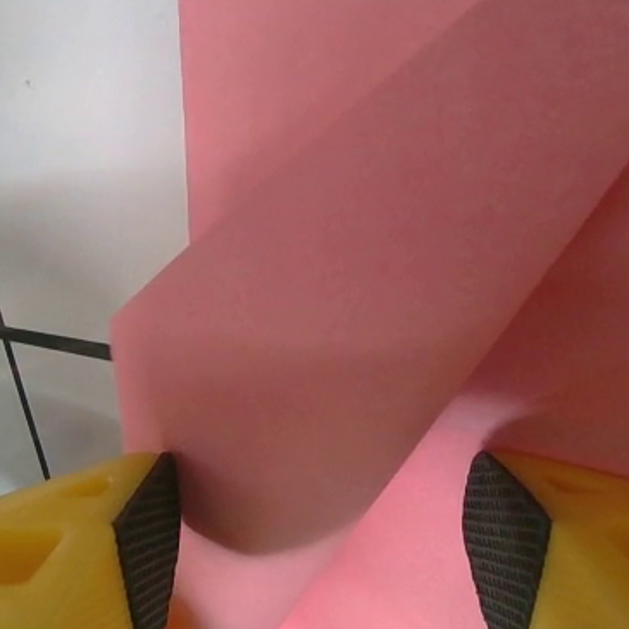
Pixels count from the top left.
**Question:** How big is the sideways gap from the hand to the salmon-pink paper sheet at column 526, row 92, and which way? No need to be exact.
**Answer:** Right: 2 cm.

**Question:** Compute the depth of the salmon-pink paper sheet in camera coordinates. No need to be exact.
**Answer:** About 7 cm.

**Question:** in gripper-cam coordinates, is the salmon-pink paper sheet an up move or a down move?
**Answer:** Up.

